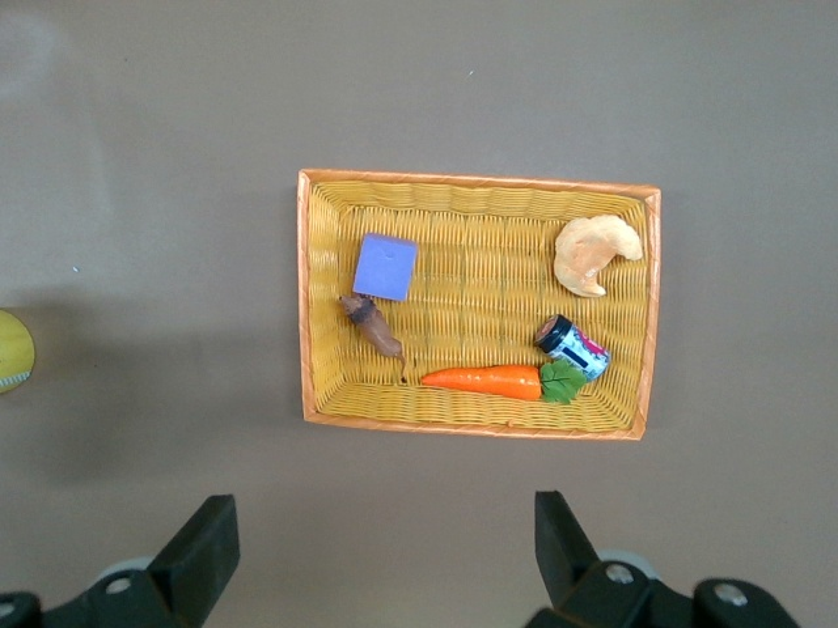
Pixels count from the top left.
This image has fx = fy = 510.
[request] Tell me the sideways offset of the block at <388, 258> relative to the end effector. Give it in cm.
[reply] Left 2.2 cm
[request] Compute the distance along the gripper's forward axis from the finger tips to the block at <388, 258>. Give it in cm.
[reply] 40.2 cm
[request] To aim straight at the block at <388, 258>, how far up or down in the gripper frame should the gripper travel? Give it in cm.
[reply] Up 7.7 cm
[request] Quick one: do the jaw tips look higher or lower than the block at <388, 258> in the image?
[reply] Lower
